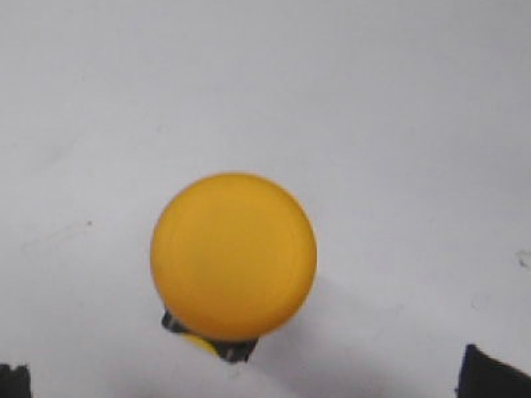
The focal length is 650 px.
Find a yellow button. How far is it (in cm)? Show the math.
Location: (234, 243)
Edges: (151, 257), (316, 257)
Apparent size = 316 − 151 = 165 px
Physical size ≈ 3.8 cm
Depth = focal length × physical size / apparent size = 650 × 3.8 / 165 = 15.0 cm
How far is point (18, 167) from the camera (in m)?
0.227
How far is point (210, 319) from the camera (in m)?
0.147
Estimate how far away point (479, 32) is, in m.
0.245
